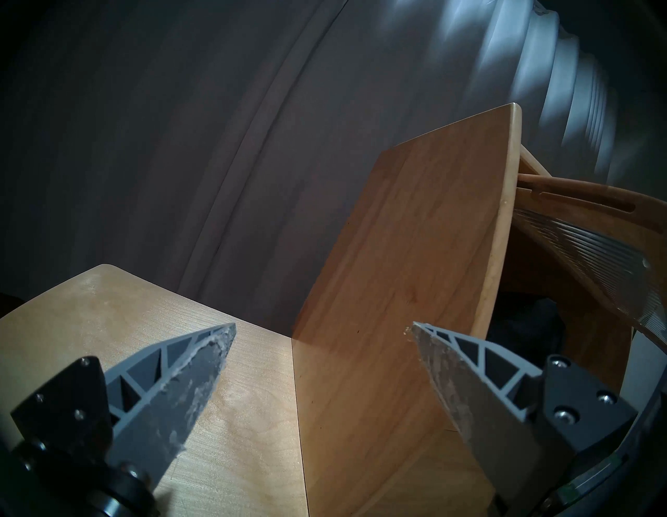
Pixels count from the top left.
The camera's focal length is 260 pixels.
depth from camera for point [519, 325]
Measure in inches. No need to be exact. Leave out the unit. 10
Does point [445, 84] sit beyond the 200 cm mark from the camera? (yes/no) No
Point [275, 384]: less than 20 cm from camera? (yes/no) No
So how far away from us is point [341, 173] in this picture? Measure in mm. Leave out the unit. 1007
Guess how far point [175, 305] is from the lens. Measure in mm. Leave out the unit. 392
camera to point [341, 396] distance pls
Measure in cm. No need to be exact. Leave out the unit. 24
